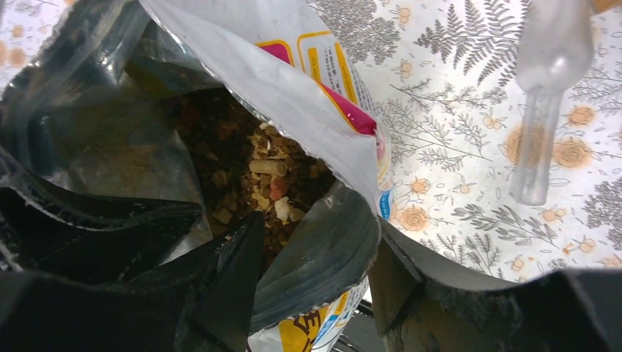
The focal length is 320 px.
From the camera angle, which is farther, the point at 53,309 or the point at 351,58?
the point at 351,58

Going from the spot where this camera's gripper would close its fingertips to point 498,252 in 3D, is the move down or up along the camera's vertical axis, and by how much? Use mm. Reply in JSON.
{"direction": "down", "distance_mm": 62}

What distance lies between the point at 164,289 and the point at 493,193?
1.187ft

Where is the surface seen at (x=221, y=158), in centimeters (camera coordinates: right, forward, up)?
(-7.0, 24.2, 1.6)

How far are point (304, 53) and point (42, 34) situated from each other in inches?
20.17

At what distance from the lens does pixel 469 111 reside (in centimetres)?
34.3

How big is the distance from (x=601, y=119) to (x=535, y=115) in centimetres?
6.0

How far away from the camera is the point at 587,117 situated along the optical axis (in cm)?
31.9

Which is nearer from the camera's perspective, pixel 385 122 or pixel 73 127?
pixel 73 127

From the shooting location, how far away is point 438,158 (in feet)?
1.161

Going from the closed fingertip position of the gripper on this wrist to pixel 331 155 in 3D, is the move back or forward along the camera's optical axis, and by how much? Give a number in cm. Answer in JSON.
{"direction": "back", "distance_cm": 3.5}

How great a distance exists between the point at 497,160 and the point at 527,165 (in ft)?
0.097

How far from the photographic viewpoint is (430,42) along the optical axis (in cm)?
34.6

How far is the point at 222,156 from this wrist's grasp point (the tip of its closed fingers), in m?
0.120

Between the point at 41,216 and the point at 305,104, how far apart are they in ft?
0.302

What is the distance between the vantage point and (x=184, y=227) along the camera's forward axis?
0.163 metres

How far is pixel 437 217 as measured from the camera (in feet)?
1.176

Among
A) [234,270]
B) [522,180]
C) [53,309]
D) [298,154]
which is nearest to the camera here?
[53,309]

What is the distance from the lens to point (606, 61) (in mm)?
313

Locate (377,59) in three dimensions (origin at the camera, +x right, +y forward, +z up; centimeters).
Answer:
(7.2, 35.9, 13.6)

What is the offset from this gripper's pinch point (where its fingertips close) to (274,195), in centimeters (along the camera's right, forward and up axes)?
(-2.7, 7.8, 0.7)

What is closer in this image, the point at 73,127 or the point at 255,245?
the point at 255,245

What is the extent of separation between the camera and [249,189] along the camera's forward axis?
0.236 m

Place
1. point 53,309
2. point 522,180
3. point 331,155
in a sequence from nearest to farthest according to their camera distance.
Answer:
point 53,309 → point 331,155 → point 522,180

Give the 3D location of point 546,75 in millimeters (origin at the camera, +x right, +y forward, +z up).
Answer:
(233, 313, 104)

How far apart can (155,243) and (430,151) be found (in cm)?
29.8

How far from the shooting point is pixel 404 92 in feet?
1.167
